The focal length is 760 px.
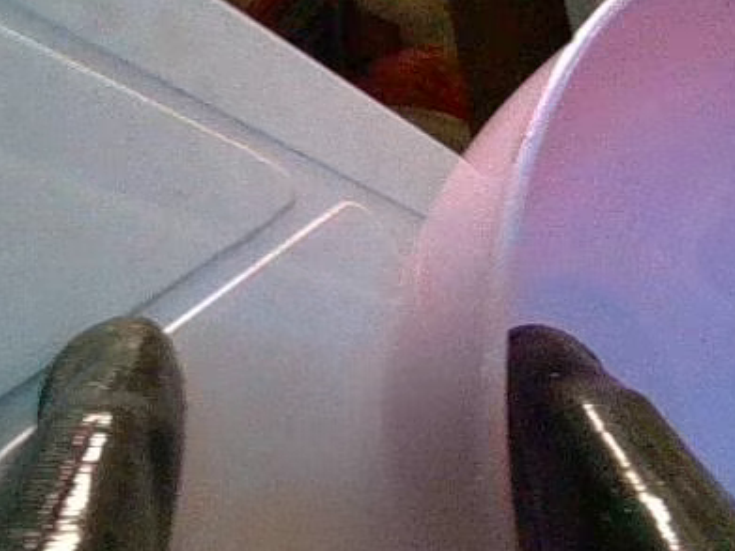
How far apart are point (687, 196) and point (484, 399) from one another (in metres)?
0.09

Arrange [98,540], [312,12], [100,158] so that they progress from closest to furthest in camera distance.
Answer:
[98,540], [100,158], [312,12]

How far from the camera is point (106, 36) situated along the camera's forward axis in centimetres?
11.8

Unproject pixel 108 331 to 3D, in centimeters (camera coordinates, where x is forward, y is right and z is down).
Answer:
(9.3, -3.3, 0.7)

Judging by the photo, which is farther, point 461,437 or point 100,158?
point 100,158

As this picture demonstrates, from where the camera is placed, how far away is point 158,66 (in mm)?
123

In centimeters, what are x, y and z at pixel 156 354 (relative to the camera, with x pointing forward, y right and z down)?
(9.0, -2.6, 1.0)

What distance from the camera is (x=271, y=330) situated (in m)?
0.12

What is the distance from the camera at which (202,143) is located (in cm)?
12.4

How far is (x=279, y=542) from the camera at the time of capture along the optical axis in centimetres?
9.9

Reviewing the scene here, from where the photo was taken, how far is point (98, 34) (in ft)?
0.38

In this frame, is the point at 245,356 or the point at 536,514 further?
the point at 245,356

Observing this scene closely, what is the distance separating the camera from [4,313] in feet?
0.29

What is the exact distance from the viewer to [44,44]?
10.9 centimetres

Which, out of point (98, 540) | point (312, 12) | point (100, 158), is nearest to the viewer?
point (98, 540)

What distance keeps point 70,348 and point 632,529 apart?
0.06m

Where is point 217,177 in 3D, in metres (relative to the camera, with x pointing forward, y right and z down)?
(0.124, -0.025, -0.016)

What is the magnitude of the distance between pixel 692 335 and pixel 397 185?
0.07 m

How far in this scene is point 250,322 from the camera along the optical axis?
0.381 ft

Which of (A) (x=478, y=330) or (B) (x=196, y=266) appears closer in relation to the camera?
(A) (x=478, y=330)

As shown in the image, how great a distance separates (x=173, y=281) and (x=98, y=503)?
5.2cm

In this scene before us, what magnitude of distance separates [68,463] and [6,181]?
0.155ft
